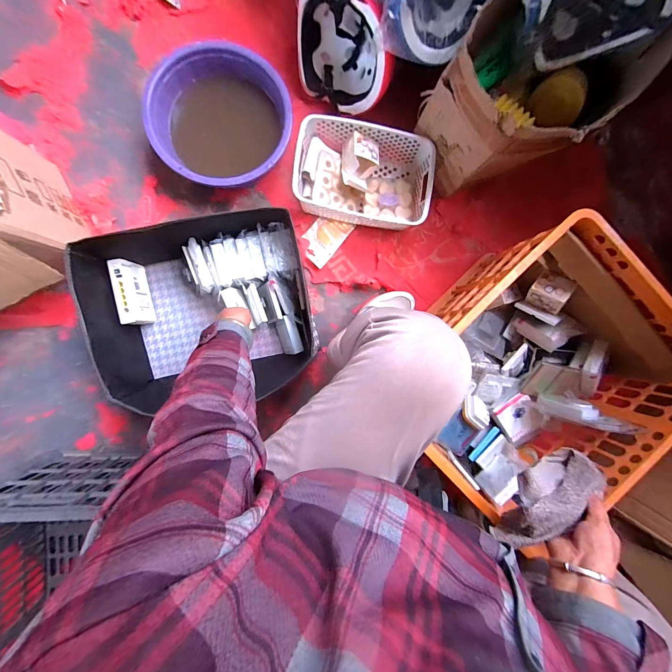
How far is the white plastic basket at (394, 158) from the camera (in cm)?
72.3
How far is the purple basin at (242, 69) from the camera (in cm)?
68.5
